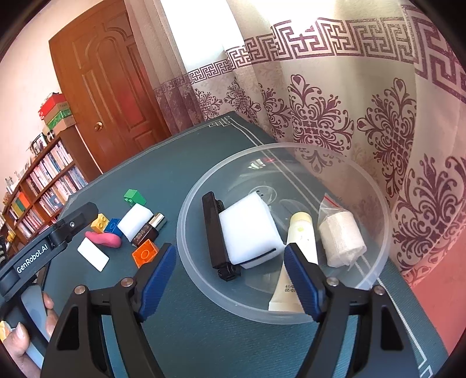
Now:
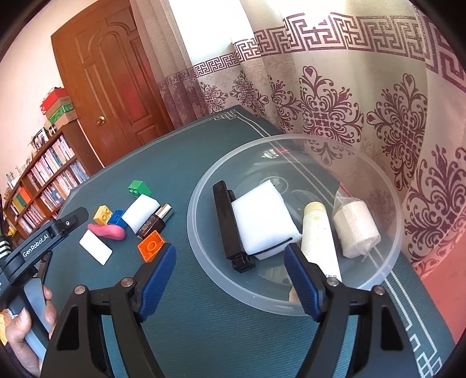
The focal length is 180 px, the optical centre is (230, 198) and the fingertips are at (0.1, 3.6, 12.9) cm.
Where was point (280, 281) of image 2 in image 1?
[265, 289]
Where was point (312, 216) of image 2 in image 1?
[297, 227]
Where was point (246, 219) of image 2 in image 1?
[233, 229]
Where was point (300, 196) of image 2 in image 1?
[288, 206]
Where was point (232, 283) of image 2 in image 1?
[216, 292]
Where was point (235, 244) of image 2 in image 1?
[221, 255]
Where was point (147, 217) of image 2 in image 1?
[141, 226]
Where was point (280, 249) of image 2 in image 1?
[265, 259]
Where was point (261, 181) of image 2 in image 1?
[250, 190]
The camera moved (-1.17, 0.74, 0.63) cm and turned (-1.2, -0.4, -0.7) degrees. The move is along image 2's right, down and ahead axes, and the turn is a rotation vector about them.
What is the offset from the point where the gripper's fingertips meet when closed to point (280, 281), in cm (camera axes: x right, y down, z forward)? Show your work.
Same point in image 1: (265, 289)
Lens distortion: too large to triangulate
Estimated depth: about 13.8 cm
Right of the camera: about 4.3 cm
Down from the camera: about 7.1 cm
Offset = (right, down, depth) - fingertips = (4.3, 7.1, 13.8) - (0.1, 3.6, 12.9) = (4.2, 3.5, 0.9) cm
Between the fingers? no
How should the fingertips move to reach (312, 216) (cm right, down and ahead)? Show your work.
Same point in image 1: (297, 227)
Lens distortion: too large to triangulate
Estimated depth: about 14.5 cm
Right of the camera: about 7.3 cm
Down from the camera: about 1.6 cm
Offset = (right, down, depth) - fingertips = (7.3, 1.6, 14.5) - (0.1, 3.6, 12.9) = (7.2, -2.0, 1.6) cm
Between the fingers? no
